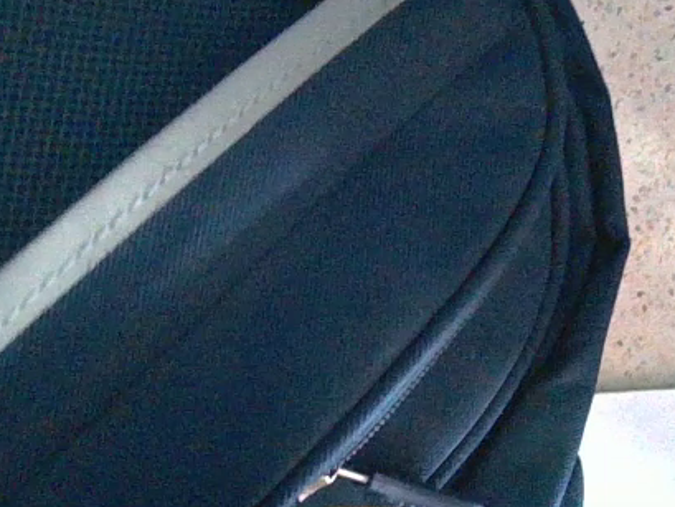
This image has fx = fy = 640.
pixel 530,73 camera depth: 15 cm
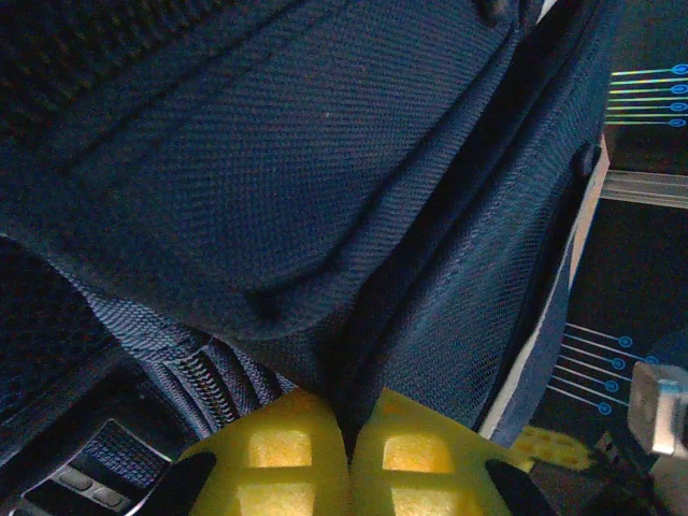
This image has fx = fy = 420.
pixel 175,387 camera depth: 11 cm
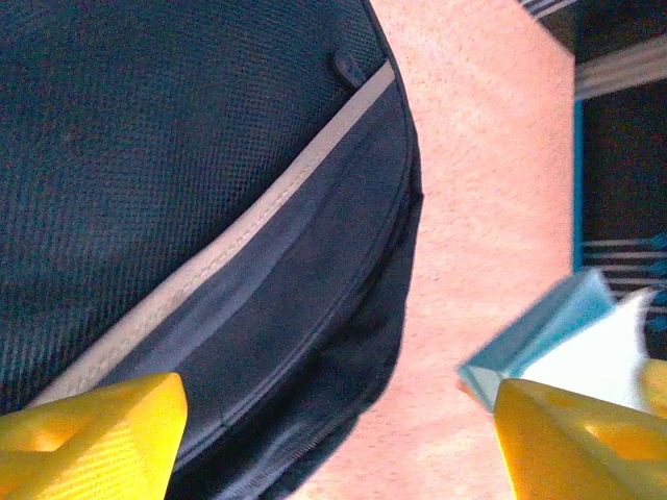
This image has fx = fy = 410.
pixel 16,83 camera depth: 11 cm
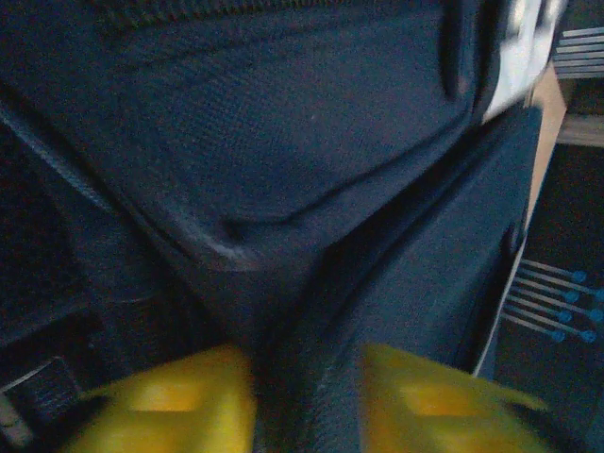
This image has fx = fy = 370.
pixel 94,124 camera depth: 6 cm
